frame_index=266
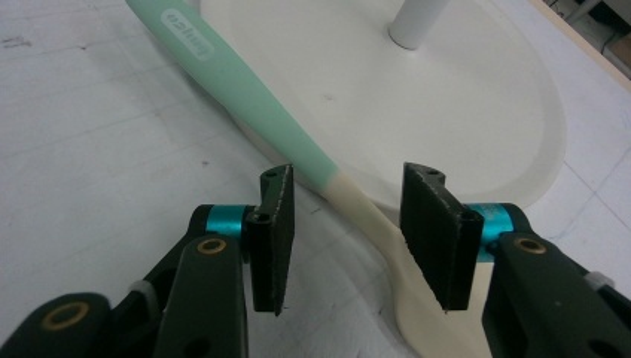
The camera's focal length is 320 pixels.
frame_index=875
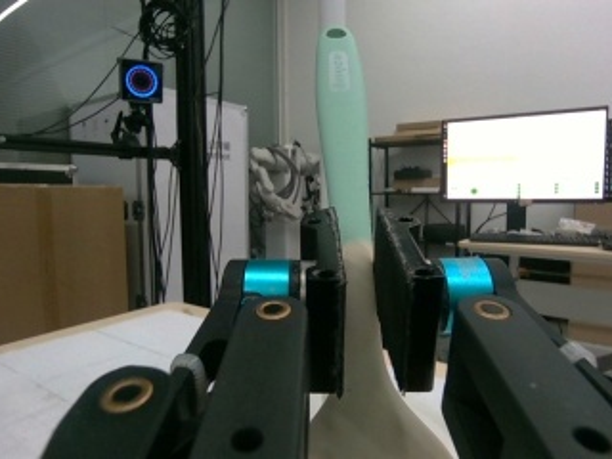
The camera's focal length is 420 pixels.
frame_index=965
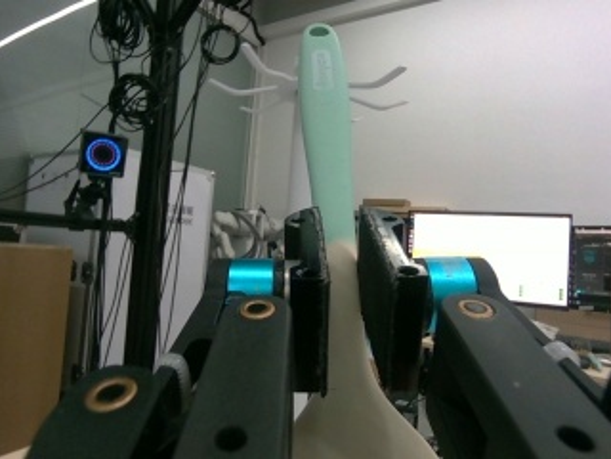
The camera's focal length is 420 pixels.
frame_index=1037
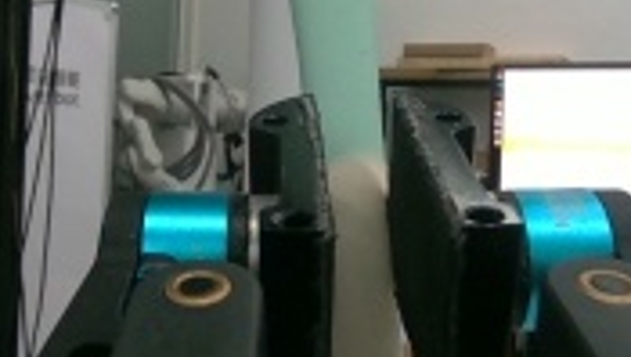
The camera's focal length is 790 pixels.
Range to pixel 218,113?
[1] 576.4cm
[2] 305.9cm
2
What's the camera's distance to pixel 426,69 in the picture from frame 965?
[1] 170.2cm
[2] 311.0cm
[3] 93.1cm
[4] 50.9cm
2
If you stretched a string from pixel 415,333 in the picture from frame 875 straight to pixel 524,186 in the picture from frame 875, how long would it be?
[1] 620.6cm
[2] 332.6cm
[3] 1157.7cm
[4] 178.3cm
4
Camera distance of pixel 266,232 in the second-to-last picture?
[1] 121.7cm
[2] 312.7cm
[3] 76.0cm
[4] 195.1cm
2
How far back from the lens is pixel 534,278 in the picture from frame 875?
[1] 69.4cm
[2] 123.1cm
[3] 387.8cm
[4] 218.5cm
4
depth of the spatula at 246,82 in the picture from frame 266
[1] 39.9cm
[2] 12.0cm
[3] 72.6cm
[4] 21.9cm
2
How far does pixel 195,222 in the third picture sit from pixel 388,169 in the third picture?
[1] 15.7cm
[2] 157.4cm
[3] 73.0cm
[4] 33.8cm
2
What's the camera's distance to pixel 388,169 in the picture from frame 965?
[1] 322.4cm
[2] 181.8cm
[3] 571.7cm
1
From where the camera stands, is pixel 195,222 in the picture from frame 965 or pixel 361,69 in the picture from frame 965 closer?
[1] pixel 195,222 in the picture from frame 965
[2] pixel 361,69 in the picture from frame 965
1
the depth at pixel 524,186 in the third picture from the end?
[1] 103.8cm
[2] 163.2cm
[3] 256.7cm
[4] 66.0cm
2
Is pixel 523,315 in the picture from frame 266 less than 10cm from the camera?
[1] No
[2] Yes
2
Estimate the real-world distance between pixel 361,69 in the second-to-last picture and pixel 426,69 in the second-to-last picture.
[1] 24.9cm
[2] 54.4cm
2
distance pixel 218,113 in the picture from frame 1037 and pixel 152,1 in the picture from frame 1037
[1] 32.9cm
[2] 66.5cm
2
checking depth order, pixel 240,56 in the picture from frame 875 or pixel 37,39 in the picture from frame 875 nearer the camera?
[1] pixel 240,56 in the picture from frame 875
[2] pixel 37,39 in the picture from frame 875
2
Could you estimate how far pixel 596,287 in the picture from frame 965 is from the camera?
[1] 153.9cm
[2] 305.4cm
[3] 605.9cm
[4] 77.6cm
1
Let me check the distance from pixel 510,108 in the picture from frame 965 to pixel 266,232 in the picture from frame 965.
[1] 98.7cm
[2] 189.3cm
2
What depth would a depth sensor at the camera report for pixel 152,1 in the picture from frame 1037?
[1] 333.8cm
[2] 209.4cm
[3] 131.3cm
1
